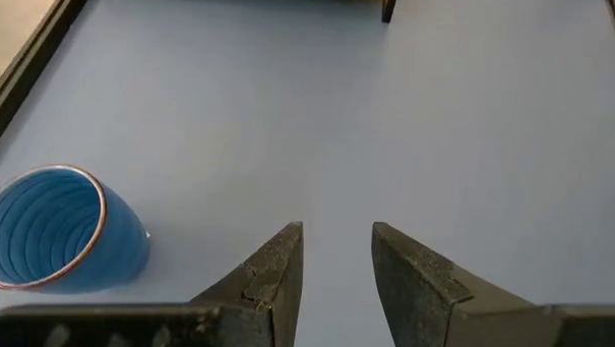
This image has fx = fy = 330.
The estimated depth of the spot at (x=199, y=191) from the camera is 336 millimetres.
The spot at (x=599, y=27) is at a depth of 438 millimetres.
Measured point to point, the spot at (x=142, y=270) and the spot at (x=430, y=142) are 318 millimetres apart.
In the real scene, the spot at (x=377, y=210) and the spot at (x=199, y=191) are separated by 181 millimetres, point to point.
